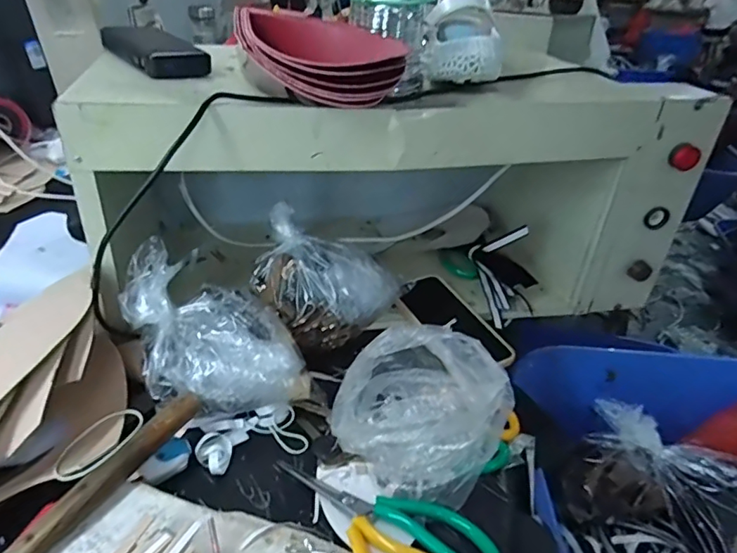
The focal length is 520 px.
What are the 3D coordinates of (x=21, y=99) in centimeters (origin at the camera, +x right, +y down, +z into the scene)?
(-63.9, -32.5, 92.9)

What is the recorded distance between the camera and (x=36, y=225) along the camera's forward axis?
630 millimetres

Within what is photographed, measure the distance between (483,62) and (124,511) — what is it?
0.529 m

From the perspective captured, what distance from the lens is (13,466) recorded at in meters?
0.430

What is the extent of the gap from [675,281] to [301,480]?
86.04 inches

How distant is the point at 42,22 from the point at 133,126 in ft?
2.181

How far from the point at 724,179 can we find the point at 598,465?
2.968 ft

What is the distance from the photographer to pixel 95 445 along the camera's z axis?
1.402 ft

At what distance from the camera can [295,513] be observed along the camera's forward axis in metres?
0.424

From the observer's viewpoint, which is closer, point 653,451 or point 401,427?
point 401,427

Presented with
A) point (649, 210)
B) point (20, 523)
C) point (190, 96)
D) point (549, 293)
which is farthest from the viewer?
point (549, 293)

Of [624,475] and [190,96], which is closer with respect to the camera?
[190,96]

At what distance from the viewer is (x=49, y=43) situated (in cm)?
92.0

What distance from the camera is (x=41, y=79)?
0.916 meters

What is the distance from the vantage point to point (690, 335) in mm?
1844

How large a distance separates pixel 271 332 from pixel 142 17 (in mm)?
1116

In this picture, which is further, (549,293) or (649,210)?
(549,293)

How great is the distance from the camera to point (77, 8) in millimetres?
964

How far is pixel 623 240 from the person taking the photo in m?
0.660

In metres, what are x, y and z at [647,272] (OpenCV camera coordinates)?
(0.344, -0.005, 0.661)

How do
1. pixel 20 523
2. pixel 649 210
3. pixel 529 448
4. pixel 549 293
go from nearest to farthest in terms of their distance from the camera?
1. pixel 20 523
2. pixel 529 448
3. pixel 649 210
4. pixel 549 293

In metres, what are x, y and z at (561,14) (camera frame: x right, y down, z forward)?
(0.503, -0.685, 1.387)

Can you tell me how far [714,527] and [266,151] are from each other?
612mm
